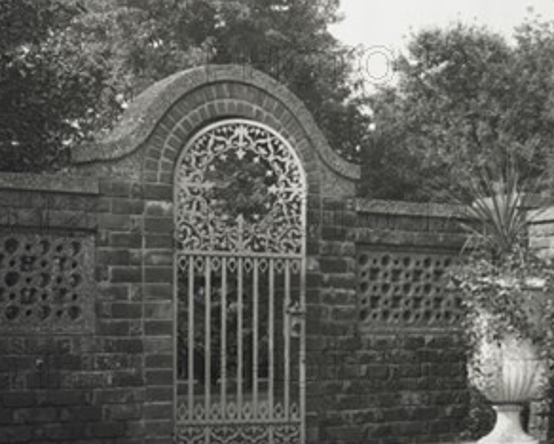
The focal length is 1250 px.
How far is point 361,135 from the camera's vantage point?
86.5 ft

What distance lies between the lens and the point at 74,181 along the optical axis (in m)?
8.20

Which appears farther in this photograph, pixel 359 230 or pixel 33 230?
pixel 359 230

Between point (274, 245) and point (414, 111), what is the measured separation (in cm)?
2019

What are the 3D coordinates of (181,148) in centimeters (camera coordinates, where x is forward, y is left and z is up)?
(863, 65, 50)

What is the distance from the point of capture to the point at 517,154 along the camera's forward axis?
83.0ft

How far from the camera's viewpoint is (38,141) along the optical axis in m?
11.4

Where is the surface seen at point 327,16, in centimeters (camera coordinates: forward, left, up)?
(2677, -108, 443)

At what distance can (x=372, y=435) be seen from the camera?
9.50m

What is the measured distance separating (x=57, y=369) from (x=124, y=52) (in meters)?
16.1

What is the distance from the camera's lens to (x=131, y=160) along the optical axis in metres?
8.45

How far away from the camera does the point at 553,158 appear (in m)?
20.9

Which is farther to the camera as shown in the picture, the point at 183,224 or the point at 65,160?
the point at 65,160

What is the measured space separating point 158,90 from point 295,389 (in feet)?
7.98

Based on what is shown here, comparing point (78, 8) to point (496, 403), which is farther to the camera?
point (78, 8)

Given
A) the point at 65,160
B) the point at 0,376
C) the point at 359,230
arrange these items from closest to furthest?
the point at 0,376
the point at 359,230
the point at 65,160

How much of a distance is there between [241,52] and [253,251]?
16.4 m

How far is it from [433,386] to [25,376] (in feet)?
11.2

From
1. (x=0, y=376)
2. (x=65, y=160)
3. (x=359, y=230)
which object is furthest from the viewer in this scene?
(x=65, y=160)

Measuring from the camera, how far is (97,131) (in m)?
20.5

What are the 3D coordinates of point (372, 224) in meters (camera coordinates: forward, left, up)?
(9.67, -0.74, -0.02)

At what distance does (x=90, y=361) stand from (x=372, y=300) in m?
2.48

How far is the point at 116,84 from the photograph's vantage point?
21580 millimetres
